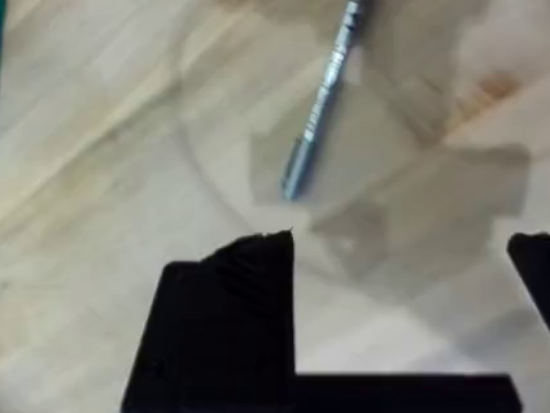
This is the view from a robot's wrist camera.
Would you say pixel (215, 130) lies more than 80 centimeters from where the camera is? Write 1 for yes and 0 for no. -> 0
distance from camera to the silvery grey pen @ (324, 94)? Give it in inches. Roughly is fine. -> Roughly 12 inches.
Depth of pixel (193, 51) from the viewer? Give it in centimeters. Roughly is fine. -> Roughly 32 centimeters.
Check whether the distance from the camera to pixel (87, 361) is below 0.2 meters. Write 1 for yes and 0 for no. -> 0
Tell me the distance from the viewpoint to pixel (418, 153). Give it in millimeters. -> Roughly 320 millimeters.
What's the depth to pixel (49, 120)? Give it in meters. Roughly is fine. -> Roughly 0.35 meters.
